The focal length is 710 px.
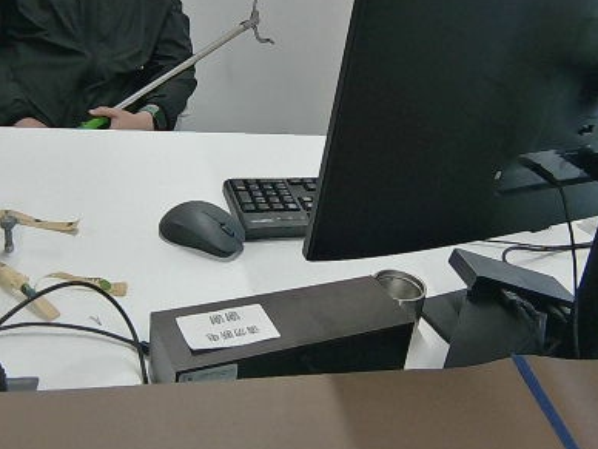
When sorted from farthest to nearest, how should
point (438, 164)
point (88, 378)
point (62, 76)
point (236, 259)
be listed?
point (62, 76) > point (236, 259) > point (88, 378) > point (438, 164)

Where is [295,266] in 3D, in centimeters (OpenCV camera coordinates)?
(-0.5, 4.9, 84.1)

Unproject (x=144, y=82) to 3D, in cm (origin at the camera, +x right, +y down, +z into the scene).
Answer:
(-35.6, -32.6, 162.0)

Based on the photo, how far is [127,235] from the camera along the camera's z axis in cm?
85.4

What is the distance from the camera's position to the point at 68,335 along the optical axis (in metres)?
0.69

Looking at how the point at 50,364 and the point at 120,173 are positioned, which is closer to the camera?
the point at 50,364

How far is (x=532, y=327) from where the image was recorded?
2.342 ft

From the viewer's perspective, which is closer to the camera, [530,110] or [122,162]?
[530,110]

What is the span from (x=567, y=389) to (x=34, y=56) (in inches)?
50.64

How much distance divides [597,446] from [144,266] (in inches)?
19.52

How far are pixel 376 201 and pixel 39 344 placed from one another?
13.63 inches

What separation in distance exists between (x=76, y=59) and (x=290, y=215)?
0.82 meters

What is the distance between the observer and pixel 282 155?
110.7cm

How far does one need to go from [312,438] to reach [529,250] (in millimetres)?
563

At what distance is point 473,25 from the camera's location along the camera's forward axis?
20.83 inches

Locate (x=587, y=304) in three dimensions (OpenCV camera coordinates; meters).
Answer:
(0.268, 0.074, 0.666)

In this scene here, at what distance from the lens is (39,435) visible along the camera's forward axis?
0.45 meters

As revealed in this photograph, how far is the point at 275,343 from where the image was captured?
0.61 m

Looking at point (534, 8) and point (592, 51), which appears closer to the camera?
point (534, 8)

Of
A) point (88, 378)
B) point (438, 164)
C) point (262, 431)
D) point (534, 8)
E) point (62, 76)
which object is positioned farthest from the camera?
point (62, 76)

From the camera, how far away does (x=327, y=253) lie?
60.7 cm

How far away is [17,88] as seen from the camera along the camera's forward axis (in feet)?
4.74

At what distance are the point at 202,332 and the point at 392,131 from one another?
23.3 centimetres
